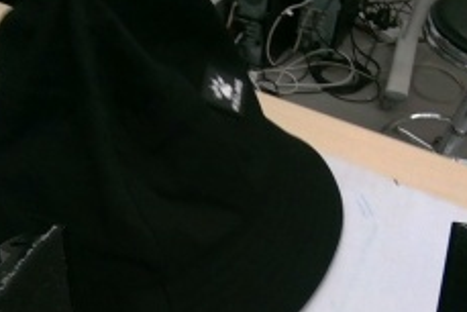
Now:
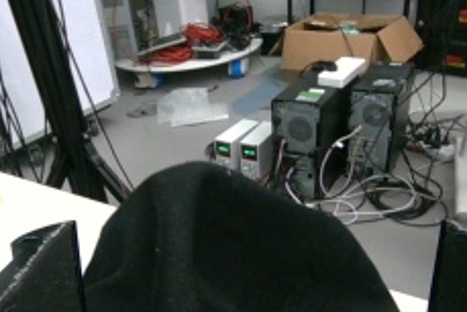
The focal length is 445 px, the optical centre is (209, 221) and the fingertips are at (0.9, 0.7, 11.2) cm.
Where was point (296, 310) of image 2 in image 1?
[168, 50]
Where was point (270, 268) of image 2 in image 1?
[146, 12]
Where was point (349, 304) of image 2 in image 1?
[209, 57]
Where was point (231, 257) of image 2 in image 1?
out of view
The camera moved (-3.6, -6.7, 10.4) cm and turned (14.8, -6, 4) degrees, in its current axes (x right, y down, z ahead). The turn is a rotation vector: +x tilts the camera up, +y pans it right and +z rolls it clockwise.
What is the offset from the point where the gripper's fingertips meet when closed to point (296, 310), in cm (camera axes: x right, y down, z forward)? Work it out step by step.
Match in image 1: (168, 50)
Lens distortion: small
With the camera's turn undone = (168, 50) rotated by (-14.8, 6, -4) degrees = (209, 174)
Shift in y = 174 - 310 = -136 px
Pixels from centre = 174 - 221 = -47 px
Depth = (focal length * move down - pixels from centre * move ahead) / shift = (445 * (-6.7) - (-47) * 10.4) / (-136) = (-2981.5 - (-488.8)) / (-136) = -2492.7 / (-136) = 18.3 cm
Right of the camera = (x - centre x) * depth / focal length = (296 - 209) * 18.3 / 445 = 3.6 cm
Down from the camera = (y - centre y) * depth / focal length = (310 - 221) * 18.3 / 445 = 3.7 cm
From the fingertips = (right, down, depth) - fingertips = (3.6, 3.7, 18.3) - (0.9, 0.7, 11.2) = (2.7, 3.0, 7.1) cm
If I closed now, would that point be between the fingertips? no
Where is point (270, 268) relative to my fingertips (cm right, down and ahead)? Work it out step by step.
Match in image 1: (146, 12)
Lens distortion: small
With the camera's turn undone = (146, 12) rotated by (-14.8, 6, -4) degrees = (187, 144)
Shift in y = 144 - 268 = -124 px
Pixels from centre = 144 - 221 = -77 px
Depth = (focal length * move down - pixels from centre * move ahead) / shift = (445 * (-6.7) - (-77) * 10.4) / (-124) = (-2981.5 - (-800.8)) / (-124) = -2180.7 / (-124) = 17.6 cm
Right of the camera = (x - centre x) * depth / focal length = (270 - 209) * 17.6 / 445 = 2.4 cm
Down from the camera = (y - centre y) * depth / focal length = (268 - 221) * 17.6 / 445 = 1.9 cm
From the fingertips = (right, down, depth) - fingertips = (2.4, 1.9, 17.6) - (0.9, 0.7, 11.2) = (1.5, 1.2, 6.4) cm
If I closed now, would that point be between the fingertips? no
